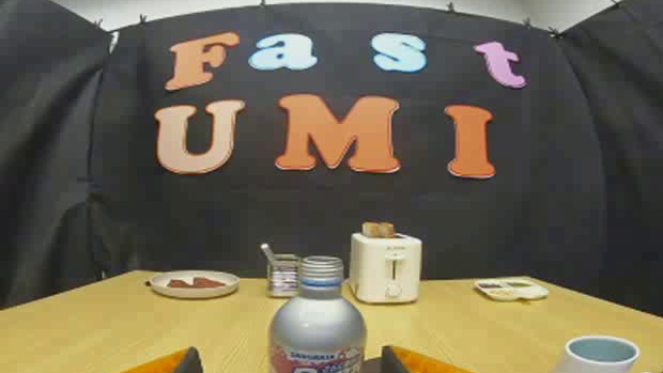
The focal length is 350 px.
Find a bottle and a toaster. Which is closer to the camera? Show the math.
Bottle: pixel (317, 354), depth ≈ 20.0 cm
Toaster: pixel (386, 266), depth ≈ 62.3 cm
Comparison: 20.0 < 62.3
Closer: bottle
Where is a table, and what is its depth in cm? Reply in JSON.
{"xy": [103, 336], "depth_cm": 43.5}
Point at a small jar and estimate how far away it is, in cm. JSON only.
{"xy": [283, 274], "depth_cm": 69.0}
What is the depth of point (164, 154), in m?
0.941
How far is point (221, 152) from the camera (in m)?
0.911
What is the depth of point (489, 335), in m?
0.420
